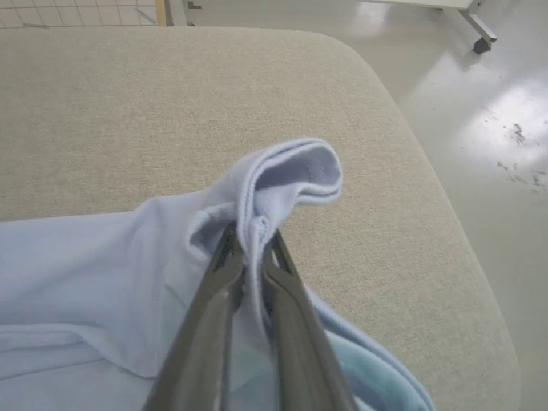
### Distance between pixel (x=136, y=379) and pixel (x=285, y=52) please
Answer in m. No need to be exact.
About 0.36 m, straight-line.

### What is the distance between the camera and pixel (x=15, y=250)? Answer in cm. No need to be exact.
Approximately 15 cm.

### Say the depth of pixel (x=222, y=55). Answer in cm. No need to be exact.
Approximately 32 cm.

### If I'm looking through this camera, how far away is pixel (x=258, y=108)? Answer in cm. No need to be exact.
Pixel (x=258, y=108) sits about 28 cm away.

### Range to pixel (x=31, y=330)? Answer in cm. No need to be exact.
It's about 14 cm away.

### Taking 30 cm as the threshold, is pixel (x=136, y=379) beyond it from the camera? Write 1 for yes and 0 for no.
0

